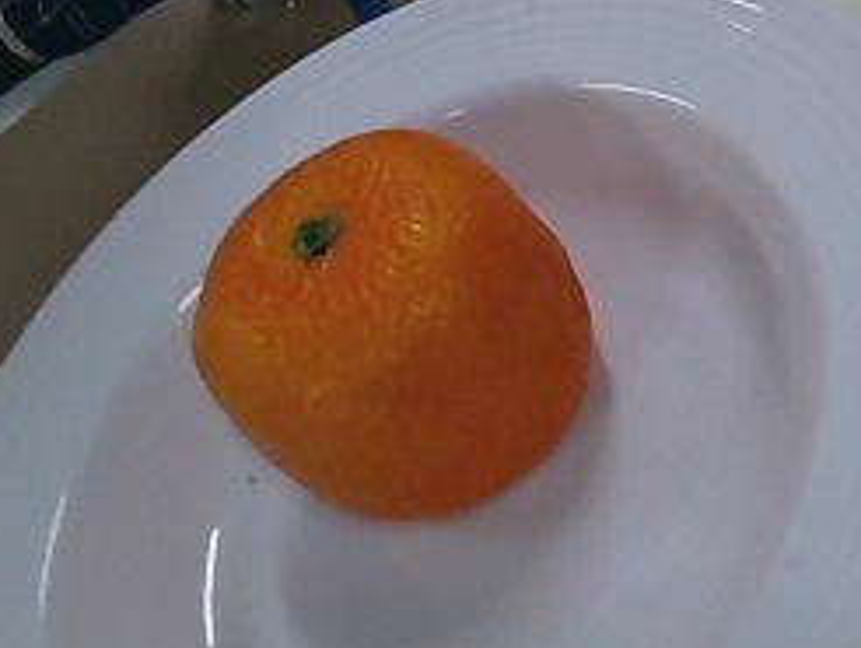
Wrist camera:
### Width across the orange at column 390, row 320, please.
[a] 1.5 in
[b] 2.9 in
[b]

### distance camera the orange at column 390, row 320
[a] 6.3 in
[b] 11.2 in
[b]

